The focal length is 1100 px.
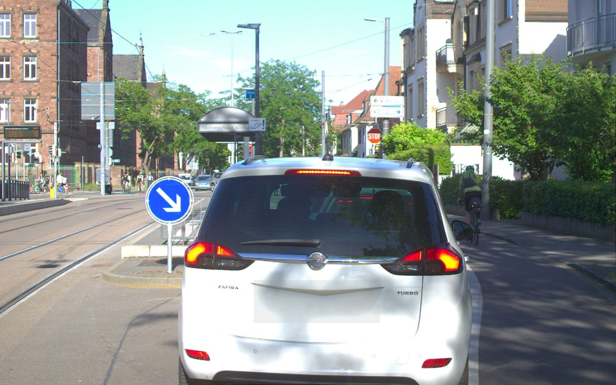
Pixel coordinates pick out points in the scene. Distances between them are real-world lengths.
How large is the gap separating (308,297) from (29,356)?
3792 millimetres

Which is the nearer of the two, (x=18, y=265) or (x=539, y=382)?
(x=539, y=382)

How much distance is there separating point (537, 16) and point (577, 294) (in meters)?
36.6

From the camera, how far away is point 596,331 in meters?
11.3

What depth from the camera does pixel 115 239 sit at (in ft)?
81.6

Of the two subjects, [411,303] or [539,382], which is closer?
[411,303]

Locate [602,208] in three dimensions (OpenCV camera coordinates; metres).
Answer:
(6.67, 0.45, 24.75)

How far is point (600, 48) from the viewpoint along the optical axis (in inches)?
1431

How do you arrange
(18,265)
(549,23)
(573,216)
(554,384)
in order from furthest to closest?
(549,23) > (573,216) > (18,265) > (554,384)

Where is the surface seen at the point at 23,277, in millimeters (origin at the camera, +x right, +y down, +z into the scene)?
(-4133, 1290, 16107)

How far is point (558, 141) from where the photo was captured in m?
30.4

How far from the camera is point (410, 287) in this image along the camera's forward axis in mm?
6212

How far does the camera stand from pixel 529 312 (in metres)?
12.6

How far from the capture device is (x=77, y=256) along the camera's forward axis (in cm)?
2009

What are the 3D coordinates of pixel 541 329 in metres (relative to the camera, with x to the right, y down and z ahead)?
(2.43, 1.45, 11.34)

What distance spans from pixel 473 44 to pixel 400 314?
193 ft

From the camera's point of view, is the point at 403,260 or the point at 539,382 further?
the point at 539,382

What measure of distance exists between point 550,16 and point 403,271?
45.2m

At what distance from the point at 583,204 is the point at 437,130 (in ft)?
110

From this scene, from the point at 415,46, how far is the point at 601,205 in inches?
2055

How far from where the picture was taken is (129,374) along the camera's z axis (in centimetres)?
835

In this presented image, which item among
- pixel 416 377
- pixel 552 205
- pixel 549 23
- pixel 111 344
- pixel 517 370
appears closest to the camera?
pixel 416 377

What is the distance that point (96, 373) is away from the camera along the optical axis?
8.40m
